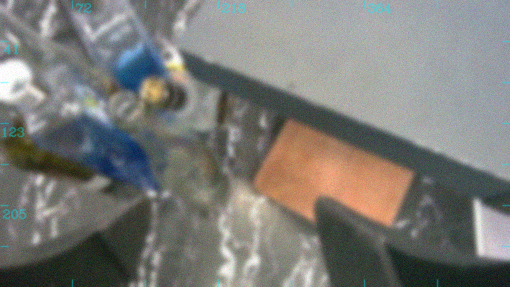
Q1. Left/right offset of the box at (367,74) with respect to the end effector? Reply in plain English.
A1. I'd say 3.5 inches to the right.

